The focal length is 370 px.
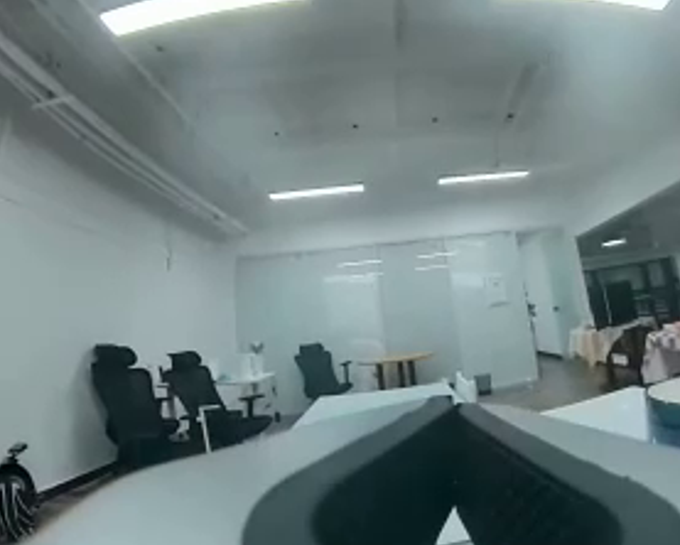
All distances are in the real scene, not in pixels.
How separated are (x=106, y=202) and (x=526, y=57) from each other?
477.8 centimetres

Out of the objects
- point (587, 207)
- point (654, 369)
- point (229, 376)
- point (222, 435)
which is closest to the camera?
point (654, 369)

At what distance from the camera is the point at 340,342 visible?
19.242 ft

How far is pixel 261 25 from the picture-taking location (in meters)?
3.061

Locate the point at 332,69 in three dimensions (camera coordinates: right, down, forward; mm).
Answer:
(-169, -2175, 3733)

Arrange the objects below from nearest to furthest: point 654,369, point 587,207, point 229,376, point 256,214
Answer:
point 654,369
point 229,376
point 587,207
point 256,214

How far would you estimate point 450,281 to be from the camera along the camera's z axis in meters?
5.664

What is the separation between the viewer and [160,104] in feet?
13.468

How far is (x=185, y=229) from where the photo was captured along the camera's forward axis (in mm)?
5265

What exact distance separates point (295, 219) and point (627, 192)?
5.100 meters

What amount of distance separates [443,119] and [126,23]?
13.209ft

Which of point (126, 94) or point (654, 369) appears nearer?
point (654, 369)

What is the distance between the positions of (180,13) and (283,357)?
4.986 metres

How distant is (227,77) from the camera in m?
3.843

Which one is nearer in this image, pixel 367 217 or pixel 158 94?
pixel 158 94

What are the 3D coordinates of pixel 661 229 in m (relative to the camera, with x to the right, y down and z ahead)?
(5.091, -0.569, 4.457)

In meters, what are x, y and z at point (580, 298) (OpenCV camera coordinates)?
(3.896, 0.532, 5.263)

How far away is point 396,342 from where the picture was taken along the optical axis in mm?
5698

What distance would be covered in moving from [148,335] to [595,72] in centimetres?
616.4

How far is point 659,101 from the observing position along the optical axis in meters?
2.723

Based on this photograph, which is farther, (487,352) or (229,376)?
(487,352)

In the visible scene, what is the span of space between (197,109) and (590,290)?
17.129ft

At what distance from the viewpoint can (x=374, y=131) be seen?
5062 mm
